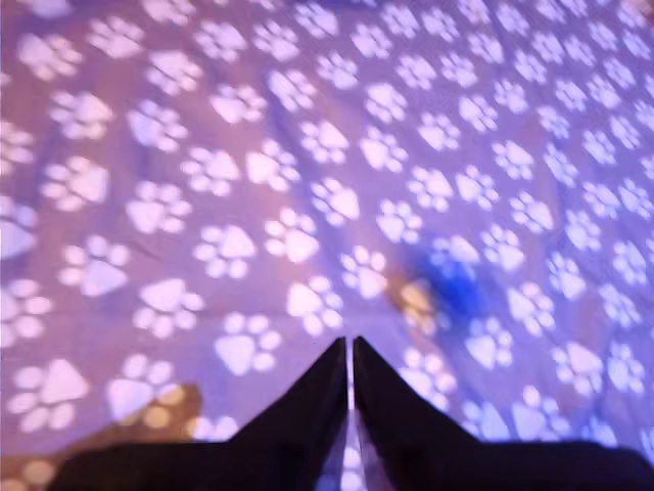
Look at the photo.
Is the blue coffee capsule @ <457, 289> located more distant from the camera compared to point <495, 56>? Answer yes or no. no
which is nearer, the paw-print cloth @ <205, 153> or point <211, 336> point <211, 336>
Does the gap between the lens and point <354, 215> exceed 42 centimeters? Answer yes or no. no
